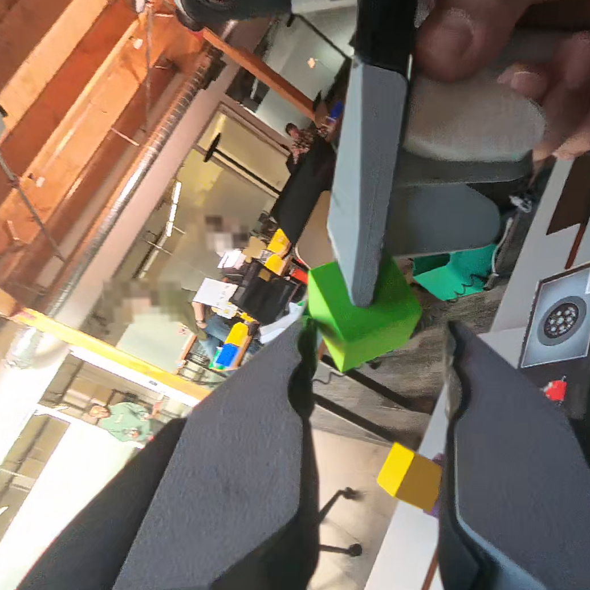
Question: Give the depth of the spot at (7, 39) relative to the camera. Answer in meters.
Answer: 4.67

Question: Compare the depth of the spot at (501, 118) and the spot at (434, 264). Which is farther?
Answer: spot at (434, 264)

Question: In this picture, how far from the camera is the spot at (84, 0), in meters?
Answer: 5.36

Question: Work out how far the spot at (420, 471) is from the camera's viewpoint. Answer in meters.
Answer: 0.25

